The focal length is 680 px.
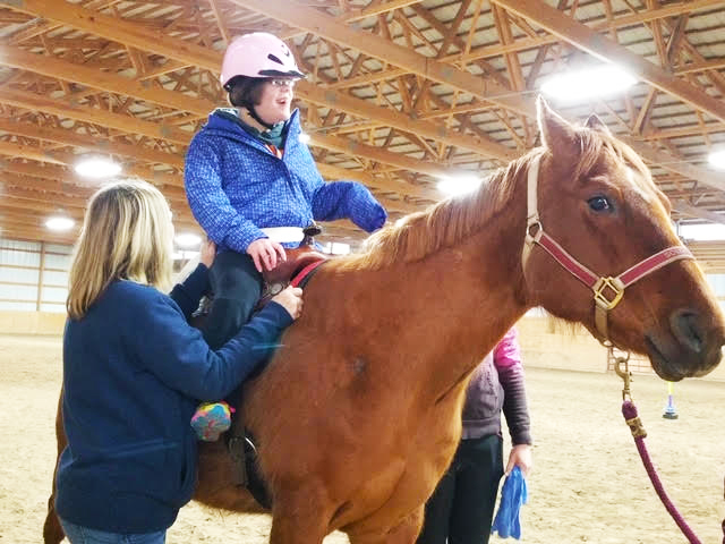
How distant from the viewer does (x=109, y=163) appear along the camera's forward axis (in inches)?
588

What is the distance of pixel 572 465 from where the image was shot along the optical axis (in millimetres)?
6949

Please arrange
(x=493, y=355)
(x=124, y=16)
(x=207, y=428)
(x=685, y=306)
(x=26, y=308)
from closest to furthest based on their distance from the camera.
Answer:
(x=685, y=306) → (x=207, y=428) → (x=493, y=355) → (x=124, y=16) → (x=26, y=308)

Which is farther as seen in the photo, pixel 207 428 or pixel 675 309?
pixel 207 428

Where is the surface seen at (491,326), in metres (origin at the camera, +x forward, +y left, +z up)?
(2.00, -0.38, -0.16)

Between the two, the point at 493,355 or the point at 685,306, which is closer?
the point at 685,306

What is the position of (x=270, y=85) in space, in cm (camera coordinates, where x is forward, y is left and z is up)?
(248, 34, 68)

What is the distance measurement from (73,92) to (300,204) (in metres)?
14.1

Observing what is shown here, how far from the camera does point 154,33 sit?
27.4ft

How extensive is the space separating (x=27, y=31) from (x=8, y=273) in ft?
79.6

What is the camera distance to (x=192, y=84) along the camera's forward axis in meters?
13.4

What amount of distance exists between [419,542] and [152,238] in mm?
1817

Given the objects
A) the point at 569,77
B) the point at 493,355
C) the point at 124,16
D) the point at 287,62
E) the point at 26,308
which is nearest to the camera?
the point at 287,62

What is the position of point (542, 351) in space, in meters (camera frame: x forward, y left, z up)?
(21.77, -5.76, -2.56)

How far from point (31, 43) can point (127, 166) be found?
20.6ft

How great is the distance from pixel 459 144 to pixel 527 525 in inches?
364

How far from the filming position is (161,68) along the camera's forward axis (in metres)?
10.5

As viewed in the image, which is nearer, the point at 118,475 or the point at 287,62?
the point at 118,475

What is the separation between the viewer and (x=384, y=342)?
2049 millimetres

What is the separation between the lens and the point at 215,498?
89.8 inches

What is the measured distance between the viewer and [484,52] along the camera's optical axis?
9.66 meters

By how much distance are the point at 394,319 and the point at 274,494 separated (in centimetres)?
64

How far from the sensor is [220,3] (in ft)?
35.4
